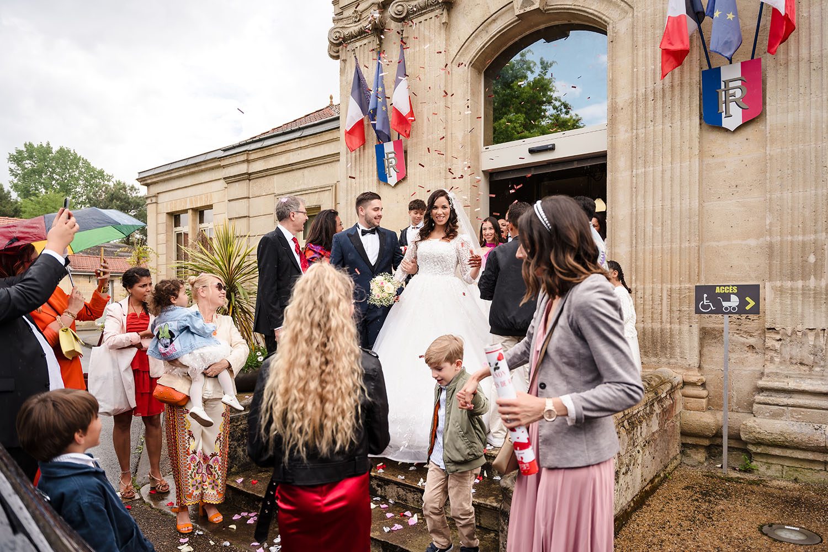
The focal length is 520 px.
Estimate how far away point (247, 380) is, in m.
5.652
